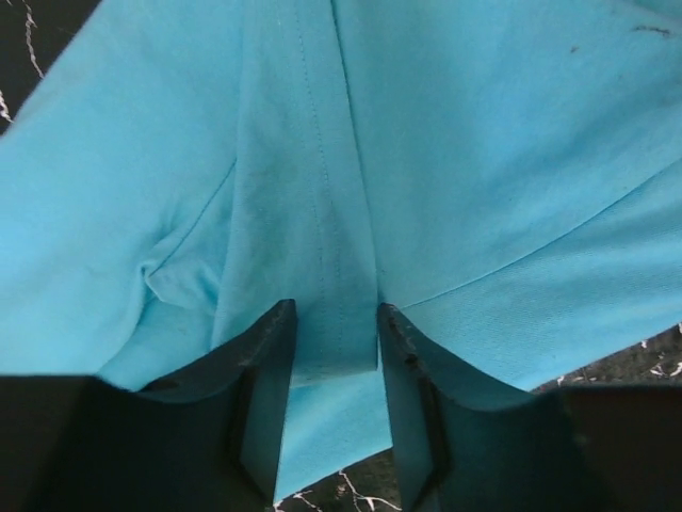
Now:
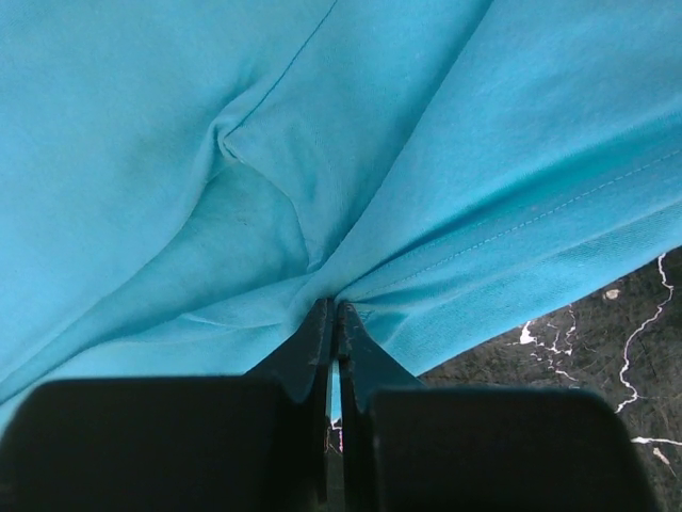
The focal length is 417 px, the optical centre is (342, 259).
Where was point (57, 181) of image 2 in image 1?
[36, 295]
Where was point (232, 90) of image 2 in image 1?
[157, 235]
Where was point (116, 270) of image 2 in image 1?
[86, 364]
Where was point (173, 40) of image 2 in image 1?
[111, 195]
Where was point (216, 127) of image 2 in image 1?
[143, 267]
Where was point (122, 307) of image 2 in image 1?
hidden
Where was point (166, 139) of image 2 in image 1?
[113, 268]
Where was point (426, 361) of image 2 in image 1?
[335, 462]
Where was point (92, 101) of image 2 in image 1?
[57, 237]
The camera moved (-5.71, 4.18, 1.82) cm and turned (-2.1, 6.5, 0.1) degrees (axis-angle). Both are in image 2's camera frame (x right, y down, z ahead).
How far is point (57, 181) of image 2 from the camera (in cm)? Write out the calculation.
Match in image 1: (36, 295)
Lens distortion: small
Without the rotation = (36, 295) rotated by (2.1, -6.5, -0.1) degrees = (-43, 283)
Disparity in y = 283 - 181 = 102 px
Pixels from centre = 283 - 259 = 24 px
Depth = (focal length · move down - pixels from centre · move ahead) / disparity = (417 · 4.18 - 24 · 1.82) / 102 = (1743.06 - 43.68) / 102 = 1699.38 / 102 = 16.7 cm
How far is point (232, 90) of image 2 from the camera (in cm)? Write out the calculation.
Match in image 1: (157, 235)
Lens distortion: small
Without the rotation = (157, 235) rotated by (2.1, -6.5, -0.1) degrees = (96, 218)
Disparity in x = 96 - 232 = -136 px
Pixels from centre = 96 - 342 = -246 px
Depth = (focal length · move right - pixels from centre · move ahead) / disparity = (417 · (-5.71) - (-246) · 1.82) / (-136) = (-2381.07 - (-447.72)) / (-136) = -1933.35 / (-136) = 14.2 cm
